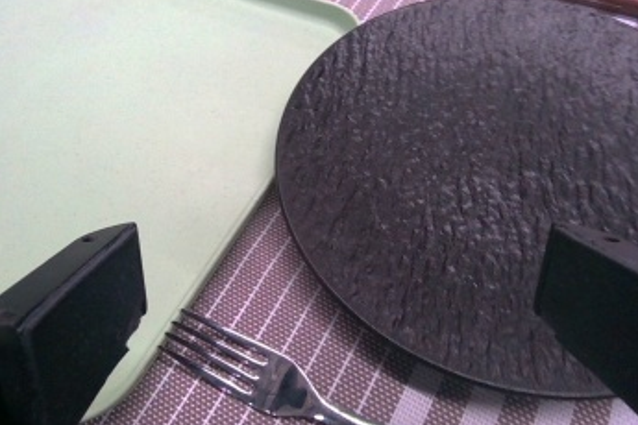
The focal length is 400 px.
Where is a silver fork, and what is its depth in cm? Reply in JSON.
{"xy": [267, 383], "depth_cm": 16.4}
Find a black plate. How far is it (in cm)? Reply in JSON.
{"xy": [487, 122], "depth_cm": 20.3}
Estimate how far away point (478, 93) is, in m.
0.211
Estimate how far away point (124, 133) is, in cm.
23.7
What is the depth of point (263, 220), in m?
0.203
